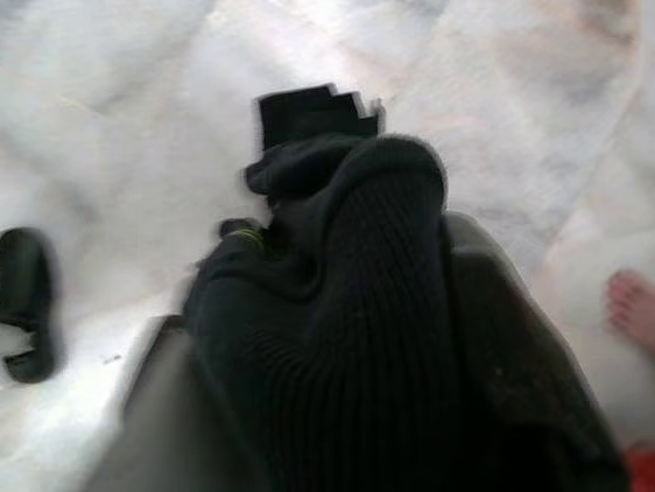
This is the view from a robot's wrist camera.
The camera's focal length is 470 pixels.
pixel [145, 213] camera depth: 60.2 cm
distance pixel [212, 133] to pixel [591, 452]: 58.6 cm
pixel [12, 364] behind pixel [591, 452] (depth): 51.9 cm
